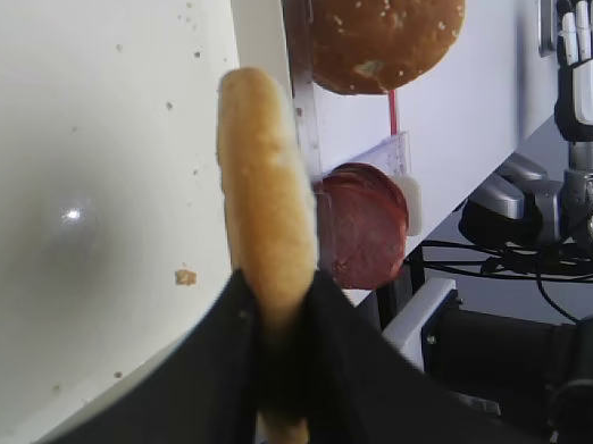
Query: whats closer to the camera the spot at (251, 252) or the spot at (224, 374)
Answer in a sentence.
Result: Of the spot at (251, 252) and the spot at (224, 374), the one in front from the camera's view is the spot at (224, 374).
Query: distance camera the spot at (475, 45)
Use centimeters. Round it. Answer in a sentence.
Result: The spot at (475, 45) has a depth from the camera of 59 centimeters.
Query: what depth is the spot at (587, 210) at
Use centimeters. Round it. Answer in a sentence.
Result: The depth of the spot at (587, 210) is 73 centimeters.
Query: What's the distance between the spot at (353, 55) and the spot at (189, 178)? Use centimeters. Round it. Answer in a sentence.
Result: From the spot at (353, 55) to the spot at (189, 178) it is 10 centimeters.
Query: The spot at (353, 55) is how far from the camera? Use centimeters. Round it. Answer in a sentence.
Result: The camera's distance to the spot at (353, 55) comes out to 27 centimeters.
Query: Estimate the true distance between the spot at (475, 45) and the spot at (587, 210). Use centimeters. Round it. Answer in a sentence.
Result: The 3D distance between the spot at (475, 45) and the spot at (587, 210) comes to 29 centimeters.
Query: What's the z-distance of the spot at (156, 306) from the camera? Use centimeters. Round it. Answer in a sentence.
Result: The estimated depth of the spot at (156, 306) from the camera is 24 centimeters.
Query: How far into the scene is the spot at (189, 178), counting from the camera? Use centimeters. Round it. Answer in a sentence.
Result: The z-distance from the camera to the spot at (189, 178) is 25 centimeters.
